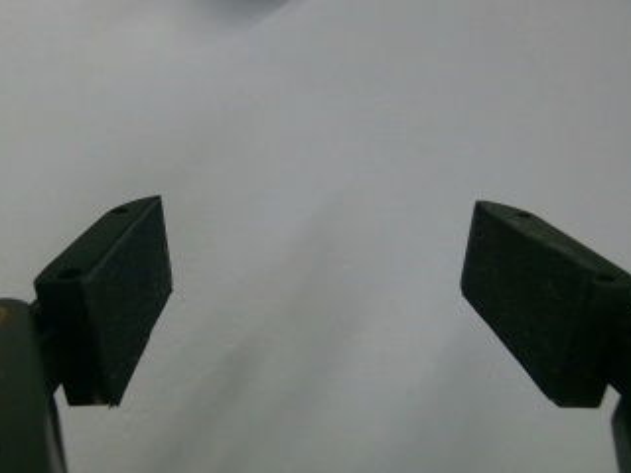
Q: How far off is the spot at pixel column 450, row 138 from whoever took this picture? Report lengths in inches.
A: 8.4 inches.
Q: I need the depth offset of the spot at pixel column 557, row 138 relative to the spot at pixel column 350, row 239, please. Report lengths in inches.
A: 1.4 inches.
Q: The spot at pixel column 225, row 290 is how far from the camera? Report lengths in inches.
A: 6.7 inches.
